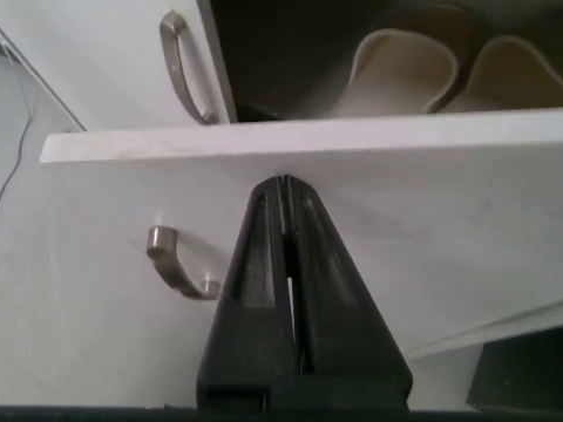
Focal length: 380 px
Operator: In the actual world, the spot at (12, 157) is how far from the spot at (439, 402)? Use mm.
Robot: 1322mm.
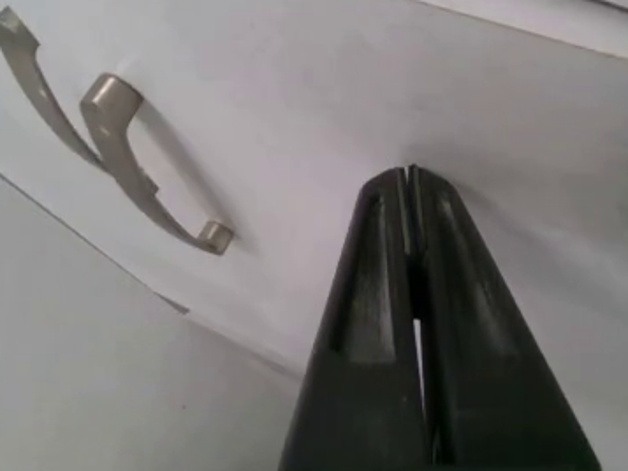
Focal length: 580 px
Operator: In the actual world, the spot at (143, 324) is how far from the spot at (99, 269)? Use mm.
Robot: 120mm.
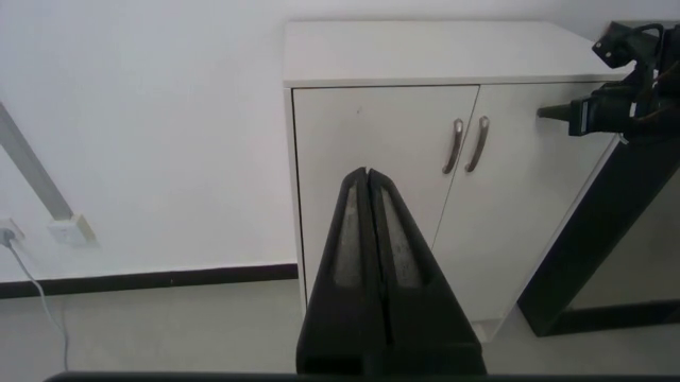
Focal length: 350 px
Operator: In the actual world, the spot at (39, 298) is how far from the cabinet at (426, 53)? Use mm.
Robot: 1222mm.
